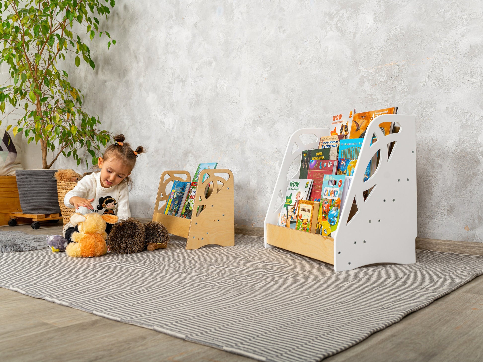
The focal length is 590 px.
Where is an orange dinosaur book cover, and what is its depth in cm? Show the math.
Position in the image: (367, 119)
Opposite edges: (349, 130), (397, 111)
Size in pixels = √((397 - 349)² + (130 - 111)²) = 52 px
Actual size ≈ 23.2 cm
Distance = focal length × actual size / size in pixels = 590 × 23.2 / 52 = 263.2 cm
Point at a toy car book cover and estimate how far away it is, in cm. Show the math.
Position in the image: (330, 204)
Opposite edges: (325, 235), (335, 175)
Size in pixels = √((335 - 325)² + (235 - 175)²) = 61 px
Actual size ≈ 27.0 cm
Distance = focal length × actual size / size in pixels = 590 × 27.0 / 61 = 261.1 cm
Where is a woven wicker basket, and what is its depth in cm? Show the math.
Position in the image: (61, 195)
Opposite edges: (63, 181), (66, 223)
Size in pixels = √((66 - 63)² + (223 - 181)²) = 42 px
Actual size ≈ 26.7 cm
Distance = focal length × actual size / size in pixels = 590 × 26.7 / 42 = 375.1 cm
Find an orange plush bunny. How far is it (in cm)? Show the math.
Position in the image: (89, 235)
Opposite edges: (75, 257), (103, 214)
Size in pixels = √((103 - 75)² + (257 - 214)²) = 51 px
Actual size ≈ 23.9 cm
Distance = focal length × actual size / size in pixels = 590 × 23.9 / 51 = 276.5 cm
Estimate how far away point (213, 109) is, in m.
3.595
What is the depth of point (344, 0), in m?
2.963
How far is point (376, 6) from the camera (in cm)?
285.7
